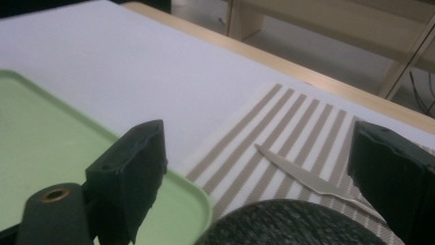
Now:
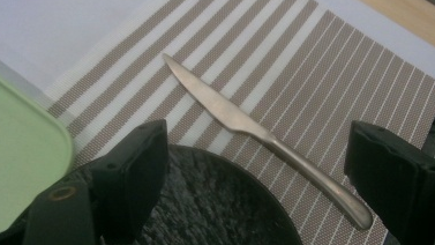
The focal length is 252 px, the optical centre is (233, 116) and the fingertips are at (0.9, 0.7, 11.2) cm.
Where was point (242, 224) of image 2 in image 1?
out of view
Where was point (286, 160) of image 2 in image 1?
[368, 214]
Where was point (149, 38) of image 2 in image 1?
[242, 135]
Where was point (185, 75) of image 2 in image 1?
[274, 157]
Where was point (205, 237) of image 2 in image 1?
out of view
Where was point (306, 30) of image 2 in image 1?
[345, 128]
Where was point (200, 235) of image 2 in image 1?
out of view
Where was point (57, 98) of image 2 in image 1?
[186, 174]
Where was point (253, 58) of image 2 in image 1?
[316, 145]
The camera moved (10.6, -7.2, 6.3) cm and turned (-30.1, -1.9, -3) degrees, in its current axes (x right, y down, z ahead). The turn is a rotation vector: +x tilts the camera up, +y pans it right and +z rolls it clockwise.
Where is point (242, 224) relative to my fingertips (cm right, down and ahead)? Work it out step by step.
Same point in image 1: out of view, so can't triangulate
Estimated depth ≈ 18.0 cm
Right of the camera = (x - centre x) × depth / focal length = (242 - 233) × 18.0 / 252 = 0.6 cm
Down from the camera = (y - centre y) × depth / focal length = (224 - 116) × 18.0 / 252 = 7.7 cm
From the fingertips = (right, down, depth) - fingertips = (0.6, 7.7, 18.0) - (0.9, 0.7, 11.2) = (-0.3, 7.0, 6.8) cm
Would the fingertips close on that exact spot? no
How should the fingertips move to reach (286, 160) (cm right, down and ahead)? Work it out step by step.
Same point in image 1: (368, 214)
Lens distortion: small
Without the rotation = (368, 214) rotated by (30.1, 1.9, 3) degrees = (368, 84)
Disparity in x = 368 - 286 = 82 px
Pixels from centre = 368 - 233 = 135 px
Depth = (focal length × move right - pixels from centre × move ahead) / disparity = (252 × 10.6 - 135 × 6.3) / 82 = (2671.2 - 850.5) / 82 = 1820.7 / 82 = 22.2 cm
Right of the camera = (x - centre x) × depth / focal length = (286 - 233) × 22.2 / 252 = 4.7 cm
Down from the camera = (y - centre y) × depth / focal length = (160 - 116) × 22.2 / 252 = 3.9 cm
From the fingertips = (right, down, depth) - fingertips = (4.7, 3.9, 22.2) - (0.9, 0.7, 11.2) = (3.8, 3.2, 11.0) cm
Would the fingertips close on that exact spot? no
